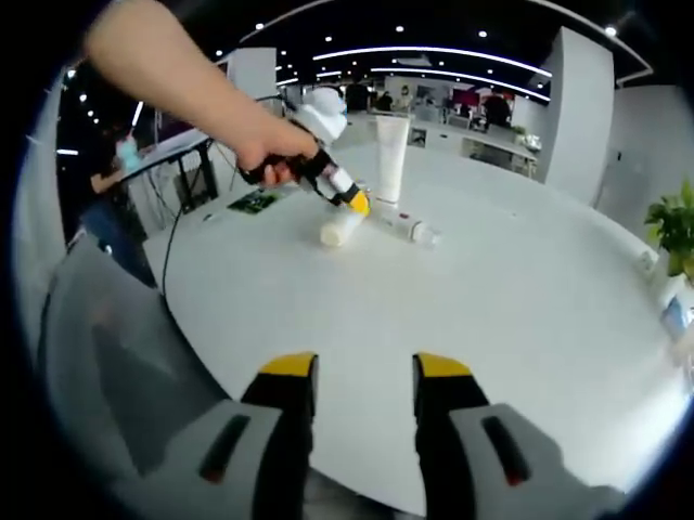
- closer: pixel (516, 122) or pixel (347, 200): Pixel (347, 200)
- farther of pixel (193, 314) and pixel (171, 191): Pixel (171, 191)
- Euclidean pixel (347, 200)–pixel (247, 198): 0.336 m
